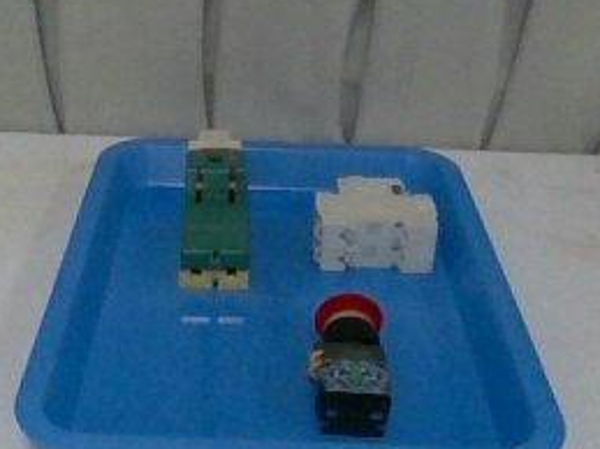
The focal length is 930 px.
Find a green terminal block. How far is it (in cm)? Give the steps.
Position in the image: (216, 204)
Endpoints: (184, 209), (249, 209)
Apparent size = 249 − 184 = 65 px
Real size ≈ 4.2 cm
Depth = focal length × real size / apparent size = 930 × 4.2 / 65 = 60.1 cm
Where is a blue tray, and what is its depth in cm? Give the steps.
Position in the image: (154, 371)
Endpoints: (51, 298), (518, 316)
Apparent size = √((518 − 51)² + (316 − 298)²) = 467 px
Real size ≈ 25.6 cm
Depth = focal length × real size / apparent size = 930 × 25.6 / 467 = 51.0 cm
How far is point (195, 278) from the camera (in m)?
0.569
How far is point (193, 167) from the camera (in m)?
0.627
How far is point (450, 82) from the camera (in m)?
0.706
